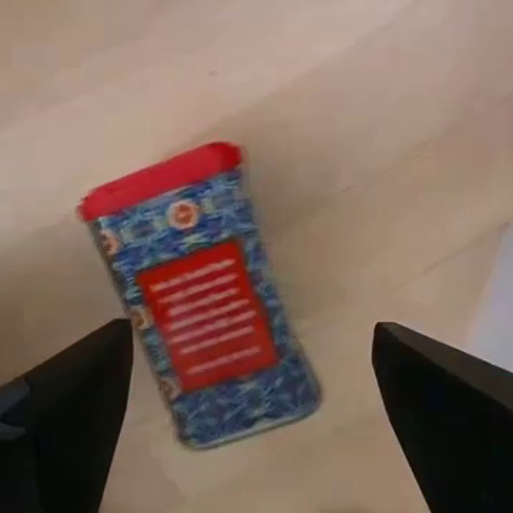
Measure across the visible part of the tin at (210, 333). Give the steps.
Physical size ≈ 9.2 cm
Opposite edges: (154, 164), (244, 436)
Size in the image = √((244 - 154)² + (436 - 164)²) = 287 px
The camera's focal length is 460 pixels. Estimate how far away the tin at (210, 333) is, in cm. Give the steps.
Distance = focal length · physical size / size in the image = 460 · 9.2 / 287 = 14.7 cm
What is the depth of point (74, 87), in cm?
16.9
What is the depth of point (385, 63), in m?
0.17
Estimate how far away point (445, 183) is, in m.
0.17
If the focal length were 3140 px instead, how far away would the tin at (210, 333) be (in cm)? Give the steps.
Distance = focal length · physical size / size in the image = 3140 · 9.2 / 287 = 100.7 cm
